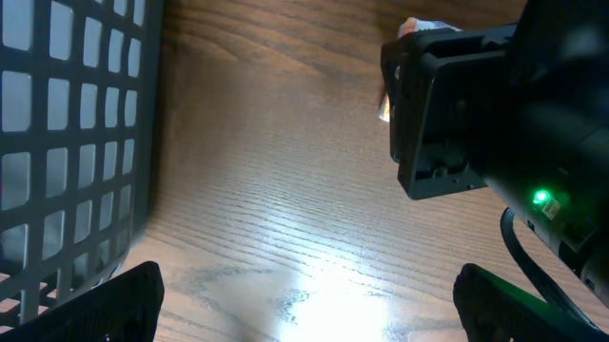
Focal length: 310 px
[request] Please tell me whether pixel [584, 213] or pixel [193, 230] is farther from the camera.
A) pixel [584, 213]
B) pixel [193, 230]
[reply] B)
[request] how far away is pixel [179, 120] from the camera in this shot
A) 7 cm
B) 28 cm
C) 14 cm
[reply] B)
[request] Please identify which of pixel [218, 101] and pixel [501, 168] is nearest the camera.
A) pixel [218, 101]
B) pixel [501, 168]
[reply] B)
